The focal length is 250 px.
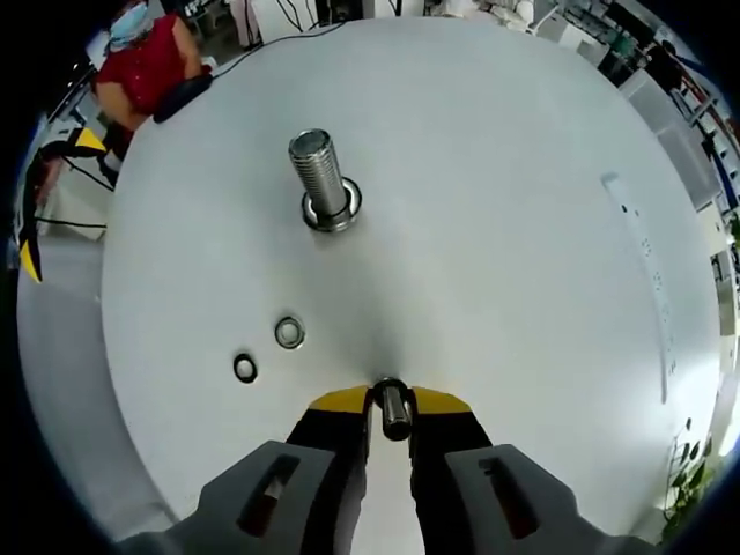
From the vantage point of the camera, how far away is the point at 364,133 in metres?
0.168

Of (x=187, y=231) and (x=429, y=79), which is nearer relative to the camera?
(x=187, y=231)

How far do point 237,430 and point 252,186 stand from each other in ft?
0.580

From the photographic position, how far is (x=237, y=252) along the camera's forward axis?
0.486ft

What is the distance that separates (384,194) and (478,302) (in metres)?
0.091

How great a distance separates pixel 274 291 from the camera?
0.468 feet

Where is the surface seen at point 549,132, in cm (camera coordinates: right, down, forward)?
(18.0, -15.8, 17.4)

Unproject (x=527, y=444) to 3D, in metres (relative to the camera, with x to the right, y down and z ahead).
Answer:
(0.103, 0.112, 0.119)

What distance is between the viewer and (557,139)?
17.3 cm

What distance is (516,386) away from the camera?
0.129 m

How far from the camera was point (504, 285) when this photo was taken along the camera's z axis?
142 mm

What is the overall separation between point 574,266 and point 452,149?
0.131 m

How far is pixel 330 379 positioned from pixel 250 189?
0.148 metres

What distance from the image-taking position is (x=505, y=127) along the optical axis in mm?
172

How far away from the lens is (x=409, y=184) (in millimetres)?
157

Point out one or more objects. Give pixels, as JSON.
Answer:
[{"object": "small bolt", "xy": [393, 407]}]

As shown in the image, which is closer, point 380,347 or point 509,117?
point 380,347

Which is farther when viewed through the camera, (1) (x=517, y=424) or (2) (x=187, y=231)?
(2) (x=187, y=231)
